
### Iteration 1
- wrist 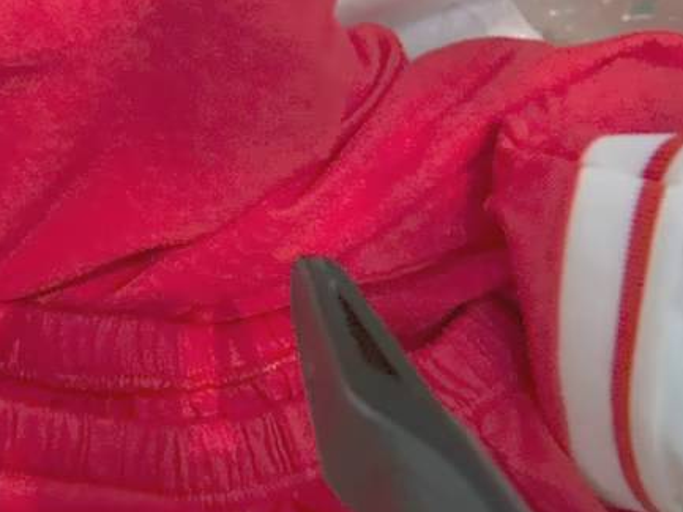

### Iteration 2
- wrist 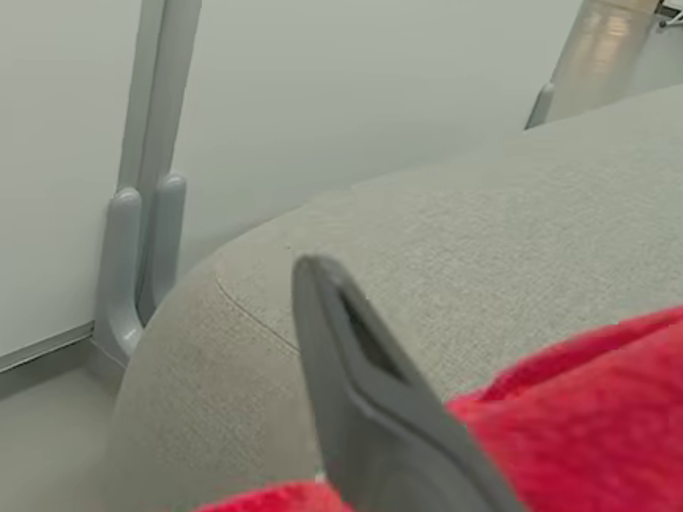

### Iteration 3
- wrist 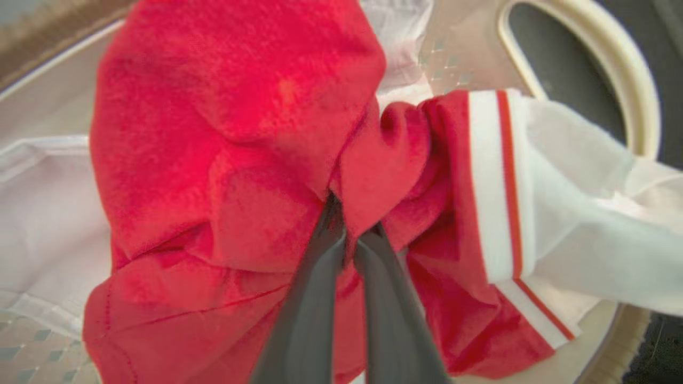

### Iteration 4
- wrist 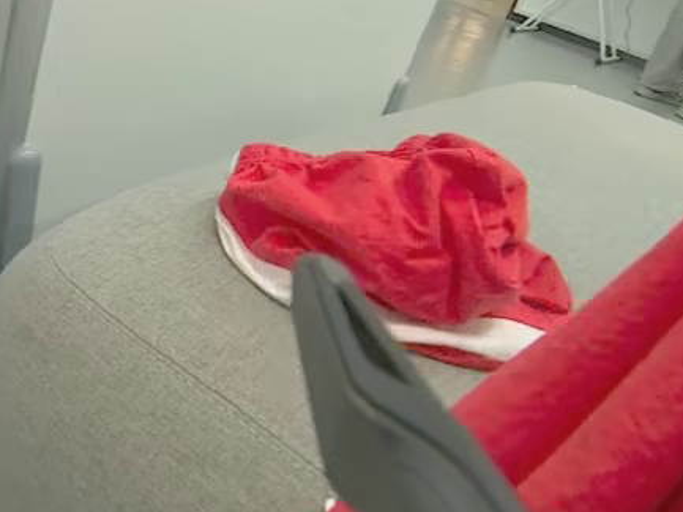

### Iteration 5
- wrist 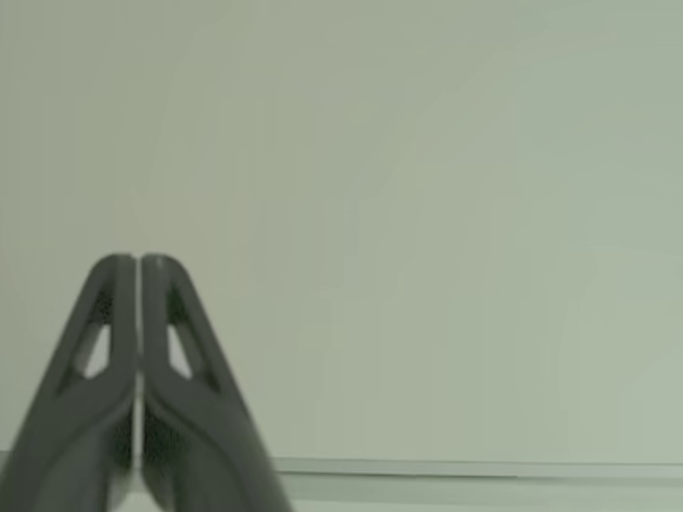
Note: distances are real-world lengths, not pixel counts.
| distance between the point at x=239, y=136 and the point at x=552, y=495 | 0.588 m |
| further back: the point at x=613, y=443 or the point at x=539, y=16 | the point at x=613, y=443 |
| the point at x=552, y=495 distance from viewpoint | 0.962 m |
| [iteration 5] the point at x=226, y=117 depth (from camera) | 0.602 m |
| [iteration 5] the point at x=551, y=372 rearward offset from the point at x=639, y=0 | 0.239 m |
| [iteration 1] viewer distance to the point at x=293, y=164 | 0.161 m |
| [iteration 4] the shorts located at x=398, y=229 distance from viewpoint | 0.401 m |
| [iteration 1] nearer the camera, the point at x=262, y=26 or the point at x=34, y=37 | the point at x=34, y=37 |
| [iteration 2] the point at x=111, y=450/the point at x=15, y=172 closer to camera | the point at x=111, y=450 |
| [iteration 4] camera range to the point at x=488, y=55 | 3.238 m |
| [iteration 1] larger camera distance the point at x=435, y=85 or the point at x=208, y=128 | the point at x=435, y=85 |
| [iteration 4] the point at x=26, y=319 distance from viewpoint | 0.412 m |
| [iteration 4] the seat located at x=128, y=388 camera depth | 0.384 m |
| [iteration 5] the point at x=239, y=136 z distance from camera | 0.615 m |
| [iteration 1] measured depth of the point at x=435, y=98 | 0.177 m |
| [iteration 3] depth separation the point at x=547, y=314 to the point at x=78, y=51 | 0.076 m |
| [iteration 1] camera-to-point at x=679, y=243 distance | 0.154 m |
